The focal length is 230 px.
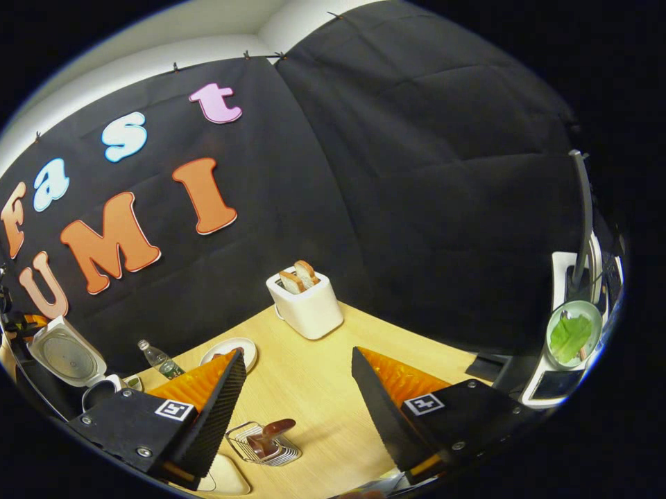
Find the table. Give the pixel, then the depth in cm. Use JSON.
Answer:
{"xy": [326, 375], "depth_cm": 41.9}

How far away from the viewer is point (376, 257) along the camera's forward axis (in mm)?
1014

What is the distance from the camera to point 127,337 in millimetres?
522

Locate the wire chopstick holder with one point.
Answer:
(263, 443)

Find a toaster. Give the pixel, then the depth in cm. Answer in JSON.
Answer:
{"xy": [305, 305], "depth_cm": 50.5}

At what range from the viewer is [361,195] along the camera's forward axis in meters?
0.916

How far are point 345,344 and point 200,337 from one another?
609 mm

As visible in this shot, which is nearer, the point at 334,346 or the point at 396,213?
the point at 334,346

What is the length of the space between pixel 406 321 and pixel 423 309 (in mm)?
153

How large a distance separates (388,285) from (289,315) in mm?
596

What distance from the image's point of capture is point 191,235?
677 mm

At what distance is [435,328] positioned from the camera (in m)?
0.920

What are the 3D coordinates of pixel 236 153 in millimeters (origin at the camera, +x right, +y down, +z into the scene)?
(-360, -432, 739)

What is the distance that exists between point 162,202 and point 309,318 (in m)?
0.660

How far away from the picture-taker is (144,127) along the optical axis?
491 millimetres

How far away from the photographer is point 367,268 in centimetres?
108.7

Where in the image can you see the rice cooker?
(68, 360)

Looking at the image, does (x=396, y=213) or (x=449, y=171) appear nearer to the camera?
(x=449, y=171)

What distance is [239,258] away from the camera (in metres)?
0.795

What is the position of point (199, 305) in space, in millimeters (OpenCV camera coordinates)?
(-495, 244, 708)
